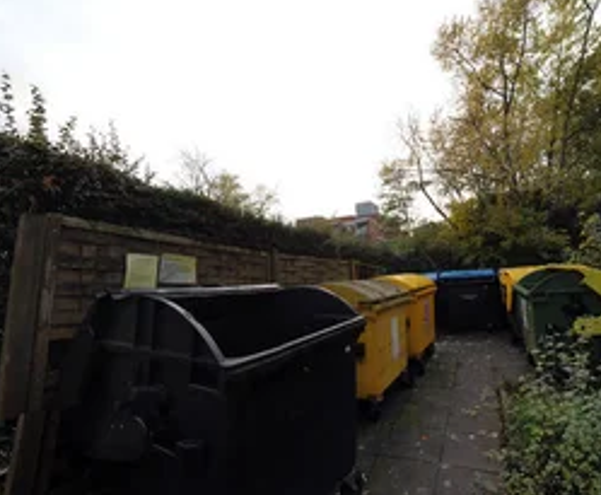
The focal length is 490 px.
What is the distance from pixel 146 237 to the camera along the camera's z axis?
434 cm

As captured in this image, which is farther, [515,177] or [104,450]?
[515,177]

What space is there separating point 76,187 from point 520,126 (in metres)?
14.1

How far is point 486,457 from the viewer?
4.61 metres

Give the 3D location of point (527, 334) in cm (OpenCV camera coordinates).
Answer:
(295, 96, 637)

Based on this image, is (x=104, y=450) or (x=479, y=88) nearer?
(x=104, y=450)

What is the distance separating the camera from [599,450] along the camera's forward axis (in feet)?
10.8

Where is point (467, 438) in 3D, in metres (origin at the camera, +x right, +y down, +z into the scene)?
(1.62, 1.60, 5.00)

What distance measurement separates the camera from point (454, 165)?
49.6 feet

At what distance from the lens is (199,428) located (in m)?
2.63

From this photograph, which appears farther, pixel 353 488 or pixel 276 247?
pixel 276 247

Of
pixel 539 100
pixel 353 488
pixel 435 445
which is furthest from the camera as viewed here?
pixel 539 100

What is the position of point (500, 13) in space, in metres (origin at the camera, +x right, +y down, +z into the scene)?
(6.58, -7.59, 13.54)

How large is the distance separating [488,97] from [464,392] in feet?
37.4

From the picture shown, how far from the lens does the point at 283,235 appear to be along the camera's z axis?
7293 millimetres

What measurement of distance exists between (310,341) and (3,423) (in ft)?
6.40

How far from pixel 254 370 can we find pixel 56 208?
2.04 metres

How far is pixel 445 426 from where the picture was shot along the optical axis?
17.4ft

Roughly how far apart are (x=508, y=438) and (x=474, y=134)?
1188 centimetres

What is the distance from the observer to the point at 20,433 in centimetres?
356

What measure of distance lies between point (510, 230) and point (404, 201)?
13.5 feet

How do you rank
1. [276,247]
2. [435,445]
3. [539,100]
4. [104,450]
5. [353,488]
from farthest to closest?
1. [539,100]
2. [276,247]
3. [435,445]
4. [353,488]
5. [104,450]

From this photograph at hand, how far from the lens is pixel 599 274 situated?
5.27 meters
